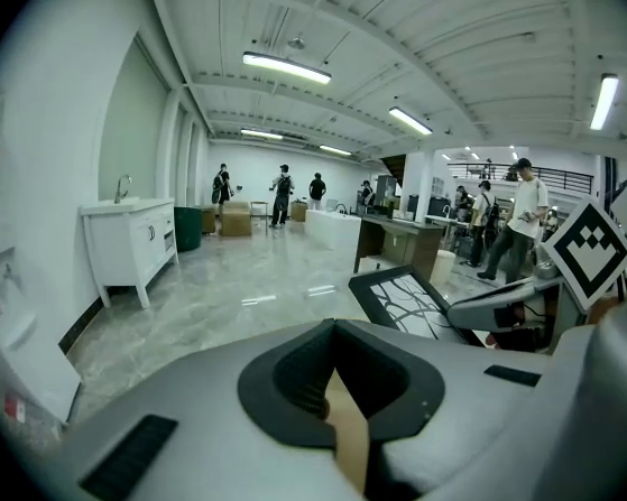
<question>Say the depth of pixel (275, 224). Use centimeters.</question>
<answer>458.3 centimeters.</answer>
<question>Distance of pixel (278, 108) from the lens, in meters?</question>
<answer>3.119 meters.</answer>
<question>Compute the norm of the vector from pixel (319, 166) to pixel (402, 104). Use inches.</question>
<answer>137.6 inches.</answer>
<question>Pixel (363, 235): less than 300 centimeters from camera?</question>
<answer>Yep.</answer>
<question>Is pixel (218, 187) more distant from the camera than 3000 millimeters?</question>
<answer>Yep.</answer>
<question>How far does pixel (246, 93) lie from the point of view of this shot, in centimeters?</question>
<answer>249.4 centimeters.</answer>
